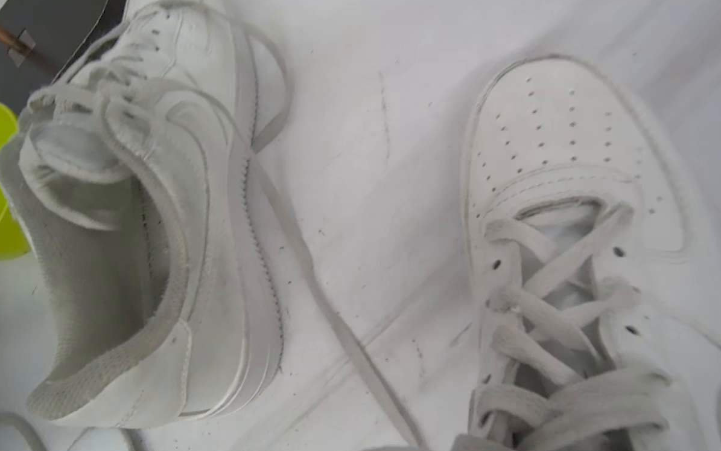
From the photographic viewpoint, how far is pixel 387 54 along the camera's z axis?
27.3 cm

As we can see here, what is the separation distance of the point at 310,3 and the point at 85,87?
0.527 feet

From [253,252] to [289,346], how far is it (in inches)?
2.27

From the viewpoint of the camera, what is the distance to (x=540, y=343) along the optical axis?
12.0 cm

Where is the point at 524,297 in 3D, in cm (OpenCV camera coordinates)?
(5.1, 2.1, 12.5)

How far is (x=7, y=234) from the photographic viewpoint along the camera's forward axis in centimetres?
29.1

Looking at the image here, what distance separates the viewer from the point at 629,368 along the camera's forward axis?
100mm

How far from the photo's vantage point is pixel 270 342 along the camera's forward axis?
0.748 feet

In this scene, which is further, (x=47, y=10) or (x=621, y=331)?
(x=47, y=10)

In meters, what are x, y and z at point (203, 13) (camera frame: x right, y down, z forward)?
(-0.095, -0.117, 0.260)

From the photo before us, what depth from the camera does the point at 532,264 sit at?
14.6 centimetres

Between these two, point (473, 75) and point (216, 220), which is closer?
point (216, 220)

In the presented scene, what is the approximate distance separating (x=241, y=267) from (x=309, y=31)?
0.549ft

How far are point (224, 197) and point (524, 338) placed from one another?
175 mm

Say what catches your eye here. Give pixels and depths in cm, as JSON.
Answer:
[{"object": "white laced shoe", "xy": [586, 286], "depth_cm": 12.6}]

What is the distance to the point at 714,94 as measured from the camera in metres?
0.20

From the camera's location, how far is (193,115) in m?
0.23

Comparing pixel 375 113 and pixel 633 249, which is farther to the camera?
pixel 375 113
